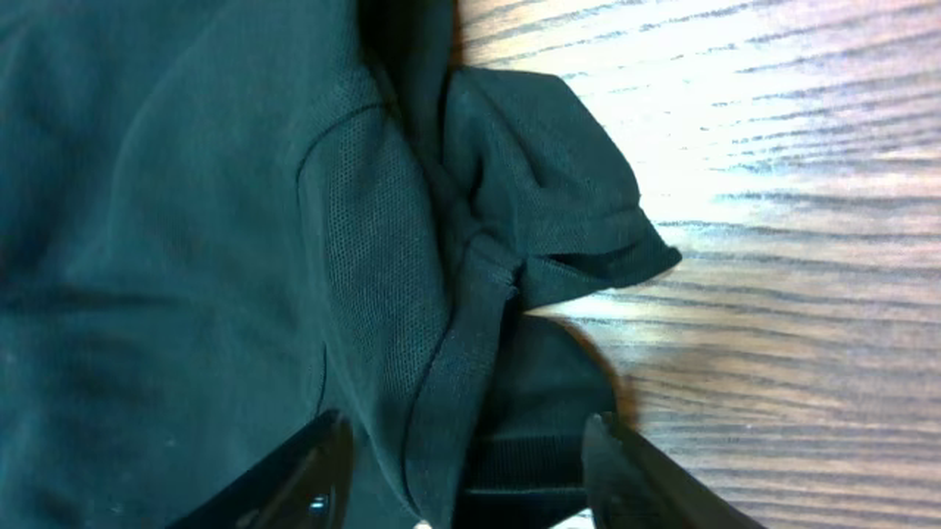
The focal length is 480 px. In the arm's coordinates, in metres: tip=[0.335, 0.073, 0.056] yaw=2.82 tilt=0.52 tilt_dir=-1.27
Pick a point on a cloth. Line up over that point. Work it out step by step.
Cloth: at (280, 266)
Going straight down, the gripper lands at: (517, 381)
Offset right in the image ≈ -0.087 m
Offset up in the image ≈ 0.032 m
Image right, in the arm's axes = (cos(yaw), sin(yaw)) = (cos(2.82), sin(2.82)) = (-0.949, 0.316)
Image up, in the arm's axes = (-sin(yaw), cos(yaw)) = (-0.316, -0.949)
Move = offset right × image right + offset up × image up = -0.087 × (-0.949, 0.316) + 0.032 × (-0.316, -0.949) = (0.072, -0.058) m
Target = tip + move = (0.335, 0.073) + (0.072, -0.058) = (0.407, 0.015) m
Length of the move = √(0.072² + (-0.058)²) = 0.092 m
Lined up already (within 0.02 m)? 0.092 ≥ 0.02, so no
